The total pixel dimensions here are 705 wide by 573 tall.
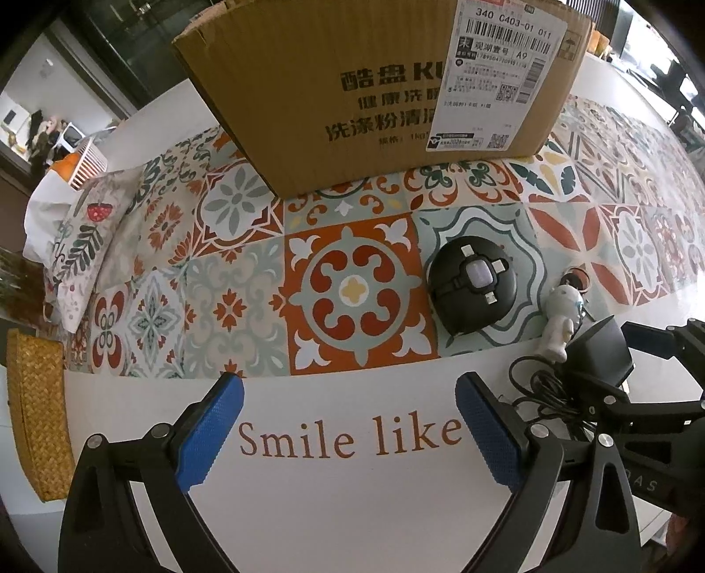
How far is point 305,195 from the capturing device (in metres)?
0.200

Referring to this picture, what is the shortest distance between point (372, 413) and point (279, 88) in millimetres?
187

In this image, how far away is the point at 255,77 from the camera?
0.299 ft

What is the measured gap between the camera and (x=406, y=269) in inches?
6.75

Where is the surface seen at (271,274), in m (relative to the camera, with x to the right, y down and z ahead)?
(-0.056, -0.018, 0.187)

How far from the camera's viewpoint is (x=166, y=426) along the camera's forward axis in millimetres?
67

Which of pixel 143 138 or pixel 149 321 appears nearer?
pixel 149 321

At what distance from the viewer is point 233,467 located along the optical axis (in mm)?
156

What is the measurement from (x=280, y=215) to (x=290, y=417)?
147mm

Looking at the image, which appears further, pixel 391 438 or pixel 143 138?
pixel 143 138

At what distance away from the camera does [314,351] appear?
0.168 metres

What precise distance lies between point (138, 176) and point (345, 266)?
12.02 inches

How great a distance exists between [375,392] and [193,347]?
0.141 m

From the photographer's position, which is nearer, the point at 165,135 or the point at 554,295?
the point at 554,295

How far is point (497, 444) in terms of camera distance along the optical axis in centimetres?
6.9

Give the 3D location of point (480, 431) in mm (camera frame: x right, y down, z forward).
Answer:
(48, 49, 83)

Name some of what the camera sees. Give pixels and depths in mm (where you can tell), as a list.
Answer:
- dark glass partition [132,35]
- round white table [353,507]: 138 mm
- white wall [31,83]
- woven straw mat [35,410]

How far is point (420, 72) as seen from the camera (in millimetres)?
101
